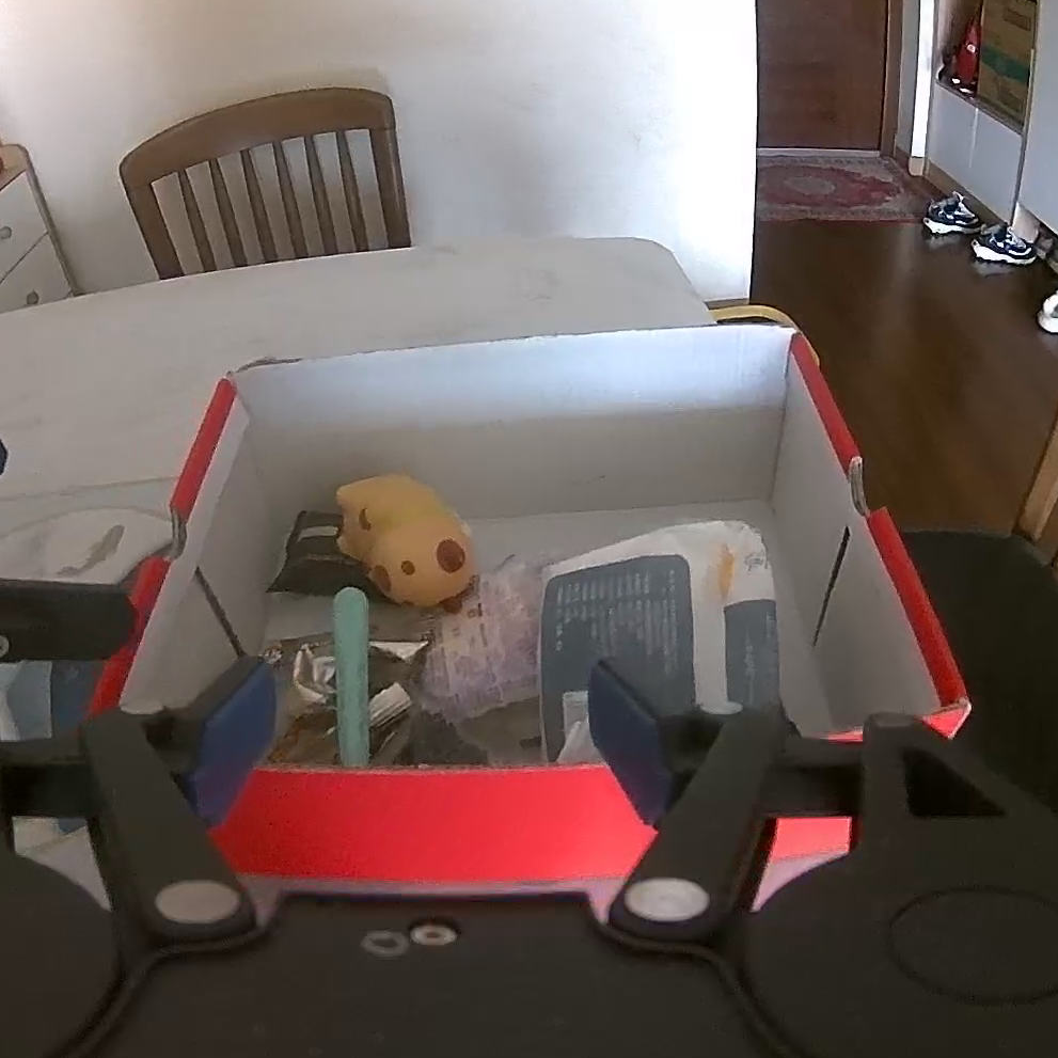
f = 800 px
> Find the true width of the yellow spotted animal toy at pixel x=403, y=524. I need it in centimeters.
4.5 centimeters
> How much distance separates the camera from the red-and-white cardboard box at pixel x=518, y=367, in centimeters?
36.8 centimeters
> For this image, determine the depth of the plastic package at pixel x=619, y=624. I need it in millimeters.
290 millimeters
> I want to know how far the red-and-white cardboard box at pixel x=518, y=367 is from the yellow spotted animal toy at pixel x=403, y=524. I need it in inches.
3.7 inches
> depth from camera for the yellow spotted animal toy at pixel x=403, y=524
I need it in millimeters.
336 millimeters
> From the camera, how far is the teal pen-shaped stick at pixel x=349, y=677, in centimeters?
30.5 centimeters
